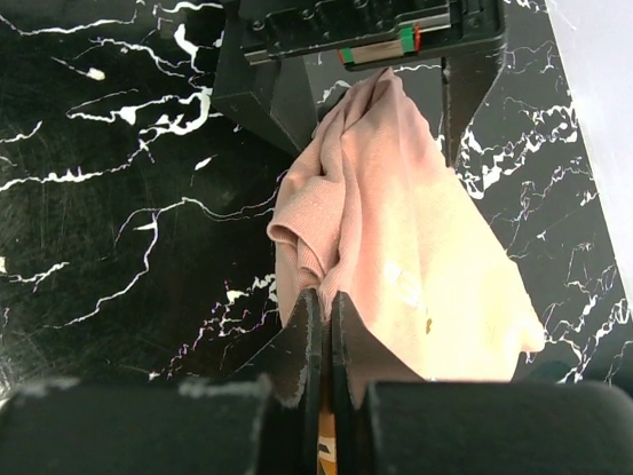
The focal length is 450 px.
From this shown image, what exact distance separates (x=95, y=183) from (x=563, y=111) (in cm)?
43.8

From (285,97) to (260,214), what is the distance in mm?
61

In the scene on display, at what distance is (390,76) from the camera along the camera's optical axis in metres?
0.25

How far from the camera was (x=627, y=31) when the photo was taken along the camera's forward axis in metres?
0.40

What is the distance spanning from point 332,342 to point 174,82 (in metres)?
0.17

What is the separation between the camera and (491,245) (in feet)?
0.91

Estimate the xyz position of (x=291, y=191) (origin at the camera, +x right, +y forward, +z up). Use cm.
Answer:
(-1.1, 20.4, 2.1)

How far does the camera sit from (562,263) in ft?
1.35

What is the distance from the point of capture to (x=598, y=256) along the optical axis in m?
0.45

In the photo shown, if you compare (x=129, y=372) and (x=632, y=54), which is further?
(x=632, y=54)

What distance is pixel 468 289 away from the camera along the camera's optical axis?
10.66 inches

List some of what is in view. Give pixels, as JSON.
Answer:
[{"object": "dusty salmon-pink cloth t-shirt", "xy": [419, 239]}]

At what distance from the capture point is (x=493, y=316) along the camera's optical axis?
0.28m

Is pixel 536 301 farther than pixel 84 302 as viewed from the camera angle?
Yes

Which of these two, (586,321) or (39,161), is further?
(586,321)

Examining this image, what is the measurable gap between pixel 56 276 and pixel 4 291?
18 millimetres

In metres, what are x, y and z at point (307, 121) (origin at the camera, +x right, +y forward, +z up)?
(-0.005, 0.243, 0.062)

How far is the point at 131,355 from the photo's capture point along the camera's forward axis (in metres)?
0.20
